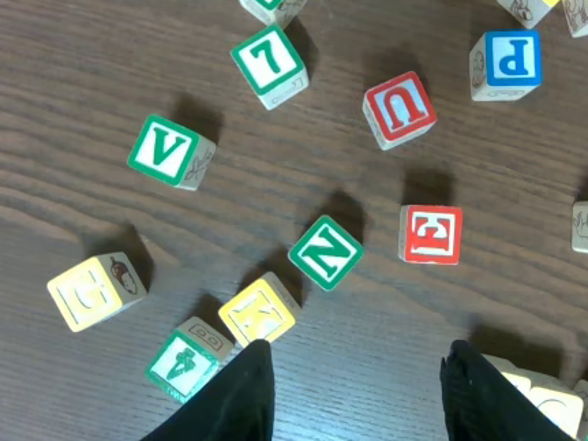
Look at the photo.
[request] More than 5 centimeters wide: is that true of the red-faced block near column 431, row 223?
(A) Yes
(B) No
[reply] (B) No
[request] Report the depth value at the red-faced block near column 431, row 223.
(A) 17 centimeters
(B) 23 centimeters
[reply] (B) 23 centimeters
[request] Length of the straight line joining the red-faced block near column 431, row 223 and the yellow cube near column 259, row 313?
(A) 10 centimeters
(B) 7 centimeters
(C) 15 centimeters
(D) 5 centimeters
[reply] (A) 10 centimeters
